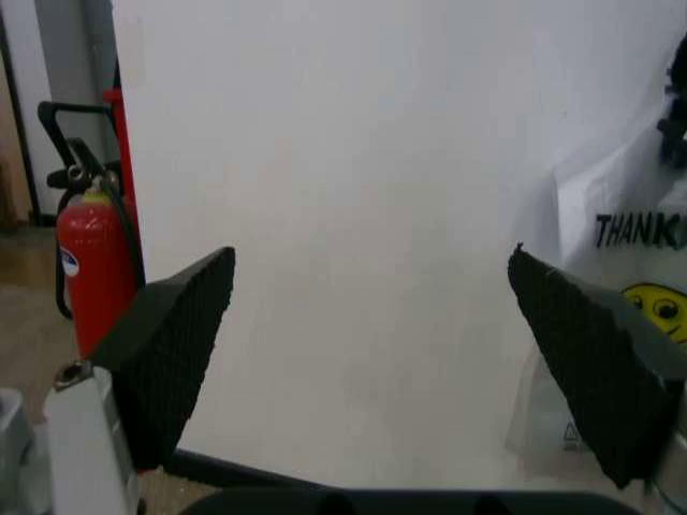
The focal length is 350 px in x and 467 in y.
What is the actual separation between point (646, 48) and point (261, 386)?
650 millimetres

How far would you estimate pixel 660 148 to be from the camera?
0.40 metres

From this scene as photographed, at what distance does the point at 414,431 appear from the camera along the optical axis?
1.887 ft

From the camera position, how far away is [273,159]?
528mm

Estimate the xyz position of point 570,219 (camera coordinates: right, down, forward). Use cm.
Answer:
(25.7, -3.2, 38.8)

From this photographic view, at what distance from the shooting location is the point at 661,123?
1.282 ft

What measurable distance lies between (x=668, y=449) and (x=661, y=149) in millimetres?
459

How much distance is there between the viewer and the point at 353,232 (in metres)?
0.53

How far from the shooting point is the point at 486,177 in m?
0.47

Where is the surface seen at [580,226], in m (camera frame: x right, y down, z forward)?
(0.266, -0.026, 0.386)

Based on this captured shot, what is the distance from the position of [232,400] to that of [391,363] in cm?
30.3

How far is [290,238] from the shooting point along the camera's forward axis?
55.0 centimetres

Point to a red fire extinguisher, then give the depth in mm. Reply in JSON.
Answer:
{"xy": [92, 267], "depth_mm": 608}

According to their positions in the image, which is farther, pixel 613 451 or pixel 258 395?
pixel 258 395

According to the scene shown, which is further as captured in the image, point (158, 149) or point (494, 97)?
point (158, 149)

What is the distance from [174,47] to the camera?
0.52 meters

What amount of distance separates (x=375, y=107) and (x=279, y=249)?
0.22 metres

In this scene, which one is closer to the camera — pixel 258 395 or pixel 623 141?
pixel 623 141
